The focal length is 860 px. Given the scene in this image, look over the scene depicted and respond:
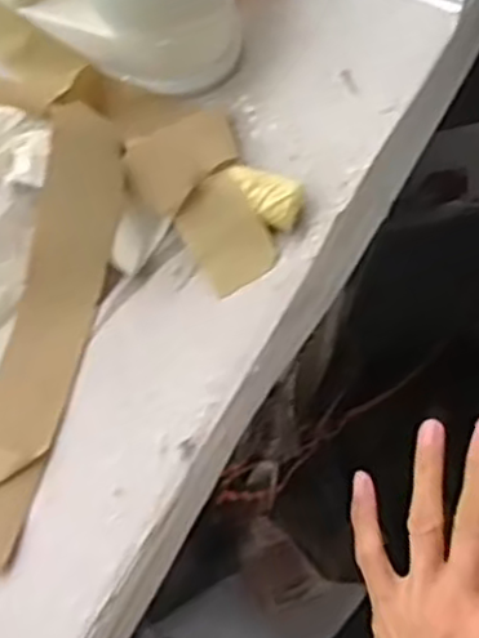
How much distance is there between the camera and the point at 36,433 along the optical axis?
429mm

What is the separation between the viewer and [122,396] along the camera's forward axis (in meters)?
0.43

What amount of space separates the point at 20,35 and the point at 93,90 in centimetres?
6.0

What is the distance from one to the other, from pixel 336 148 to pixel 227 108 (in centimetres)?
6.9

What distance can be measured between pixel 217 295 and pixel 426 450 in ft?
0.45

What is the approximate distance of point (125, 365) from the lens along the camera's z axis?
442 mm

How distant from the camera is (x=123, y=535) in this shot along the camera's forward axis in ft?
1.33

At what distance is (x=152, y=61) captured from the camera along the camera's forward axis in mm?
477

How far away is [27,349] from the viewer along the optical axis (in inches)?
17.47

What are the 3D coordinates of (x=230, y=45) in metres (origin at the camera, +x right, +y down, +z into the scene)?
(-0.006, -0.168, 0.506)

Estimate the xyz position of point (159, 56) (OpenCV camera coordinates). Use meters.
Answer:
(-0.046, -0.150, 0.473)

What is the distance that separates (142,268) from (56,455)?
10.5cm

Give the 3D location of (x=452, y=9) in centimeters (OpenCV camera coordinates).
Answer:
(13.9, -20.1, 53.2)

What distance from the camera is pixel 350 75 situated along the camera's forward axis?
514mm

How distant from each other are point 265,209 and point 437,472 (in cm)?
16.2

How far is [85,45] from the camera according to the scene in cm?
48.6

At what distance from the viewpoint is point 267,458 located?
0.86 metres

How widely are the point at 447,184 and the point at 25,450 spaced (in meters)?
0.61
